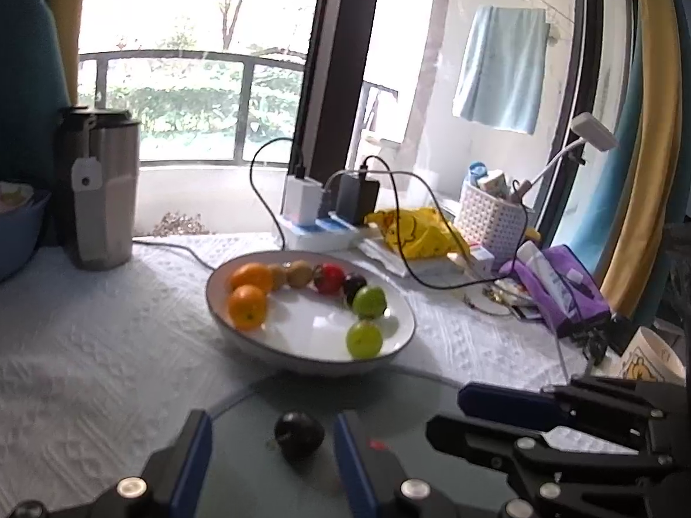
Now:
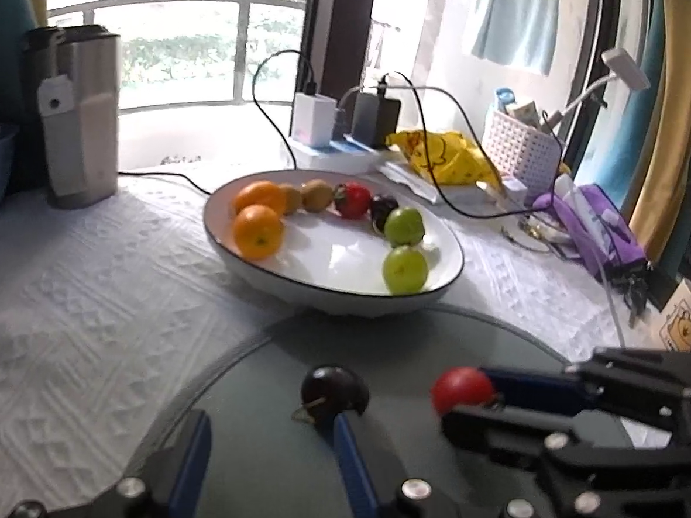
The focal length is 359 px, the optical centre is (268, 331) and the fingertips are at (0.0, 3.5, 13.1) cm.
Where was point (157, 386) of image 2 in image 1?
[167, 423]
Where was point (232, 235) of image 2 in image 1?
[227, 309]
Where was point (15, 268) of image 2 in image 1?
[46, 319]
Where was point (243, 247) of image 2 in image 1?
[235, 319]
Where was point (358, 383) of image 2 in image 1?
[316, 426]
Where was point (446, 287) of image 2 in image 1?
[397, 353]
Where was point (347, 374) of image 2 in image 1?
[308, 419]
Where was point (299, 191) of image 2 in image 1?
[284, 270]
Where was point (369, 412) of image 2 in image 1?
[327, 449]
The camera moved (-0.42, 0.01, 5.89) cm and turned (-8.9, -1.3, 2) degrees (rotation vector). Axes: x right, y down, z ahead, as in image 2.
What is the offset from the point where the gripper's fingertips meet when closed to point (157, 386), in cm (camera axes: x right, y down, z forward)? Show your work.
Match in image 1: (167, 423)
Lens distortion: too large to triangulate
Depth ≈ 15.8 cm
Right of the camera ≈ -5.1 cm
Down from the camera ≈ 2.5 cm
From the fingertips = (right, down, depth) − fingertips = (-5.1, 2.5, 15.8) − (0.0, 3.5, 13.1) = (-5.1, -1.0, 2.7) cm
Would the fingertips close on that exact spot? no
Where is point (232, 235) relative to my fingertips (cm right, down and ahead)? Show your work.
Match in image 1: (227, 309)
Lens distortion: too large to triangulate
Depth ≈ 21.7 cm
Right of the camera ≈ -2.2 cm
Down from the camera ≈ -6.0 cm
From the fingertips = (right, down, depth) − fingertips = (-2.2, -6.0, 21.7) − (0.0, 3.5, 13.1) = (-2.2, -9.5, 8.6) cm
Would the fingertips close on that exact spot? no
